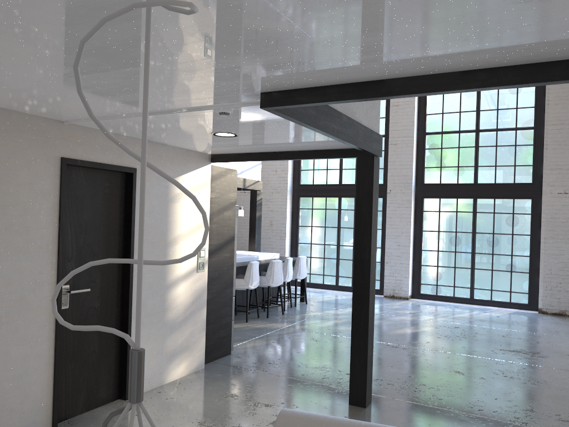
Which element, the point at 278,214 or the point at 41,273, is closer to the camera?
the point at 41,273

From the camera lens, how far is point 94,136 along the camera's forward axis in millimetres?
3912

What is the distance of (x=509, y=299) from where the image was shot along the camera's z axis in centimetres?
993

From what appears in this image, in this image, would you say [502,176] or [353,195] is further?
[353,195]

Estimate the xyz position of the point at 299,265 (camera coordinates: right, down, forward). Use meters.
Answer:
(0.29, 0.84, 9.29)

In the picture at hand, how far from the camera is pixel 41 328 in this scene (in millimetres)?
3547

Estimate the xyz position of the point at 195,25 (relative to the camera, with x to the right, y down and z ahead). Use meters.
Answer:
(-0.32, -0.69, 1.75)

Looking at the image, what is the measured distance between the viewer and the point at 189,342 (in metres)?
5.04

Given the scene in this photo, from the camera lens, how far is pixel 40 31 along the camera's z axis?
1.86 m

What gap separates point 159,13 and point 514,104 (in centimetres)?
986

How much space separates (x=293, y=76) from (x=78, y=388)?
10.1 feet

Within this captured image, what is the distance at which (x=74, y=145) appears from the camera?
375 centimetres

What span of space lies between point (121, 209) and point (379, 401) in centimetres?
286

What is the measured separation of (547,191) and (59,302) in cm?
885

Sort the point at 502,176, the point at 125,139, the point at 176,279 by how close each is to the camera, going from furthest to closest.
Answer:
the point at 502,176 → the point at 176,279 → the point at 125,139

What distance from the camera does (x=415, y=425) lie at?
3944 mm

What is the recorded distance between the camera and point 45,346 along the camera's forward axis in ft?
11.8

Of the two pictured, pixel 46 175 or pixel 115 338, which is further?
pixel 115 338

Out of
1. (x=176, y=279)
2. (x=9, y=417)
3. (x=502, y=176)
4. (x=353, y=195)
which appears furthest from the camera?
(x=353, y=195)

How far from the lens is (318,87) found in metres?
2.48

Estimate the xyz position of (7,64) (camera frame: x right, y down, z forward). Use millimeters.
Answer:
(-1282, -726, 2281)

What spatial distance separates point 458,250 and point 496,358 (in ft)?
15.1

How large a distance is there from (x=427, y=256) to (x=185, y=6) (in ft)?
35.6
